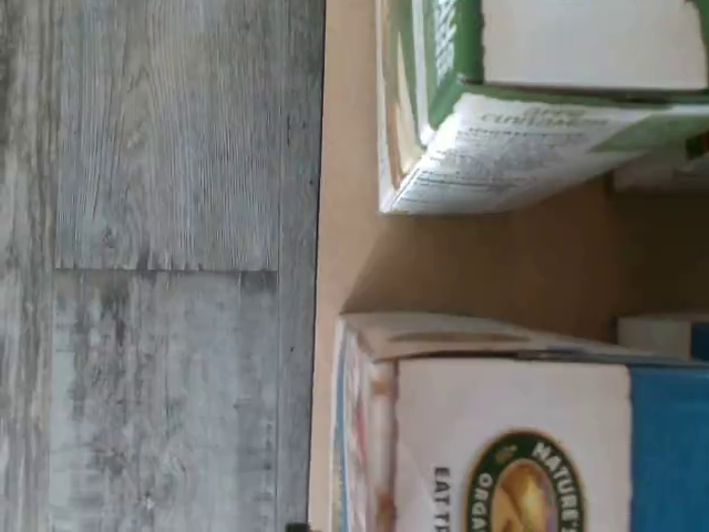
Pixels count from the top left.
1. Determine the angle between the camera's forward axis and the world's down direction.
About 3°
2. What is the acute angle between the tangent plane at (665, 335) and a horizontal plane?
About 90°
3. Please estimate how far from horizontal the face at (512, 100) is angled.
About 84°
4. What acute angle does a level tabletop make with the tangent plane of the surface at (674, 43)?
About 2°
